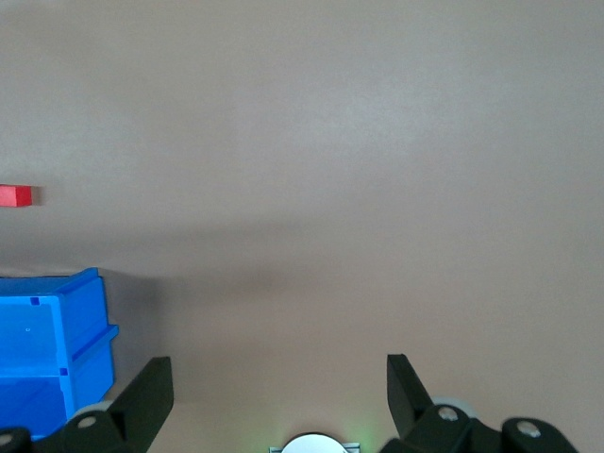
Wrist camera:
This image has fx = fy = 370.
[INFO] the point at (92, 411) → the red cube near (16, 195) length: 27.3 in
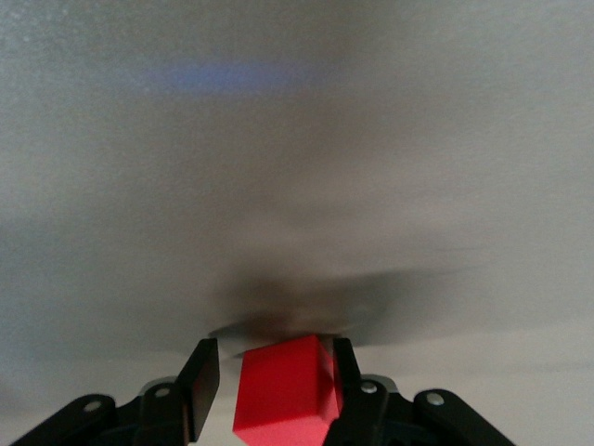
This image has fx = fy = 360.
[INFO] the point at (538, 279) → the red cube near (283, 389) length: 4.0 in
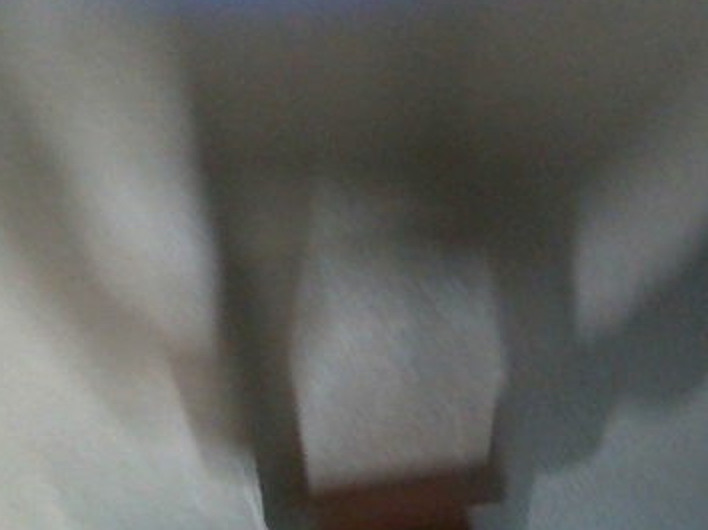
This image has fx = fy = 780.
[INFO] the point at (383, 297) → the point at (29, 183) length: 2.2 in
